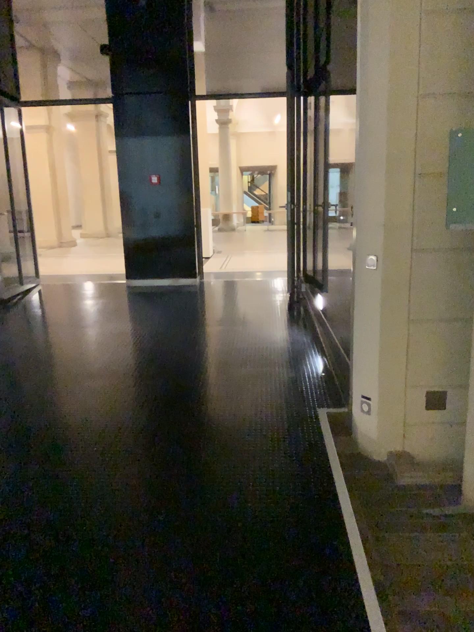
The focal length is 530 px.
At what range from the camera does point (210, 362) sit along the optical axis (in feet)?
14.3

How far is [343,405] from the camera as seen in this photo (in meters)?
3.57

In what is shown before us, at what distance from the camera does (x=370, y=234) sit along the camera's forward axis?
3.03 meters

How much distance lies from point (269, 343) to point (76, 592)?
2.99 meters

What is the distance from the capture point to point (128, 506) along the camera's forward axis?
256 cm

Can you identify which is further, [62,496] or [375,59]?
[375,59]

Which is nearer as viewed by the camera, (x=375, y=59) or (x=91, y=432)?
(x=375, y=59)

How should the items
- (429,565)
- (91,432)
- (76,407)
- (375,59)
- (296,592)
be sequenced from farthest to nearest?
1. (76,407)
2. (91,432)
3. (375,59)
4. (429,565)
5. (296,592)

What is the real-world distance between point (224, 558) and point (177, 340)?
2891mm

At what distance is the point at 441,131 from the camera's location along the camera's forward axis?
2.80 meters

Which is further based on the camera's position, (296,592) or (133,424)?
(133,424)

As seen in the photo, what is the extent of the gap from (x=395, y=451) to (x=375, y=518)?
656 mm

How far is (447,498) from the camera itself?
2.72 metres

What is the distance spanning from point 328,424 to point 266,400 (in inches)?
20.2

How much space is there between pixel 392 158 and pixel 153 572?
2.32 metres

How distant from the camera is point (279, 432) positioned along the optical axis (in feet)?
10.6

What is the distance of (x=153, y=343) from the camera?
16.0 feet

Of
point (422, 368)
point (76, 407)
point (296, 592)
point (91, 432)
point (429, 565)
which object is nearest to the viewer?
point (296, 592)

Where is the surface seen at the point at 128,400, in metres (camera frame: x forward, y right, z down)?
(3.72, -0.77, 0.60)

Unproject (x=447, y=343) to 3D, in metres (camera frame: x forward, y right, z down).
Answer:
(3.04, 1.20, 0.17)

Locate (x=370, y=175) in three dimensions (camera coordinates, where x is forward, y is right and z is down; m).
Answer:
(2.95, 0.74, -0.78)

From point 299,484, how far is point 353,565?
24.1 inches

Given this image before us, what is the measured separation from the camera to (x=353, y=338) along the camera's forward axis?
10.9 feet
